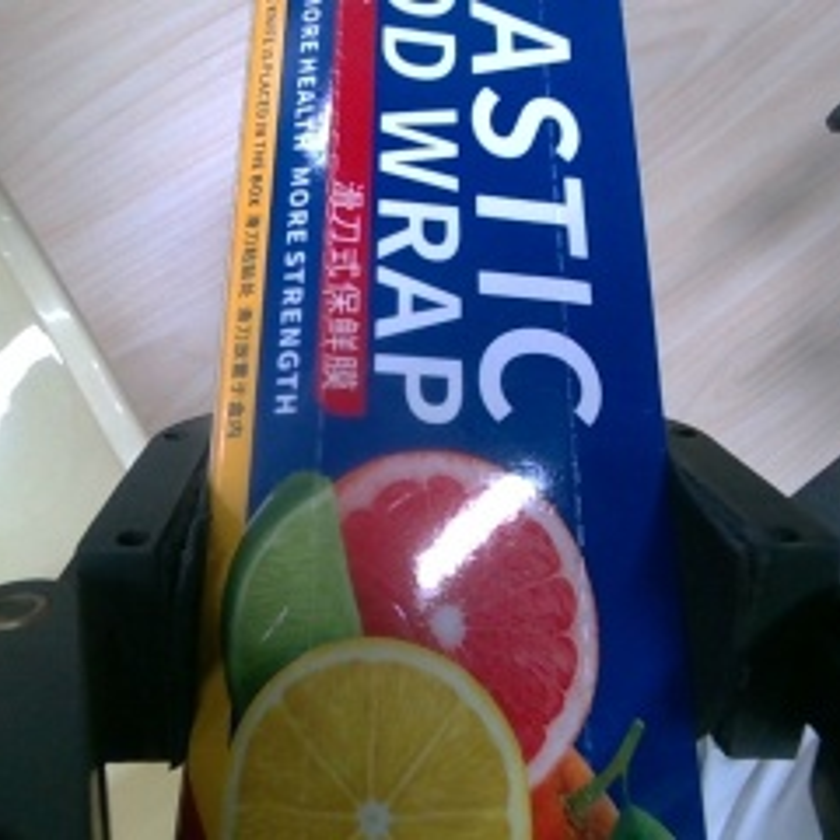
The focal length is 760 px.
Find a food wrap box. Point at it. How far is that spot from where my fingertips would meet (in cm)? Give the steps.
Where the fingertips would meet: pixel (412, 470), depth ≈ 11.4 cm
Food wrap box: pixel (446, 694), depth ≈ 7.5 cm
Ahead = object depth − fingertip depth = 7.5 − 11.4 = -3.9 cm
Right of the fingertips ≈ 0.0 cm
Down from the fingertips ≈ 2.0 cm
Straight-line distance = √(ahead² + right² + down²) = √((-3.9)² + 0.0² + 2.0²) = 4.4 cm
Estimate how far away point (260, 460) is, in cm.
8.4
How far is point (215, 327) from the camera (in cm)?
35.9
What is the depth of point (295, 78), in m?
0.102
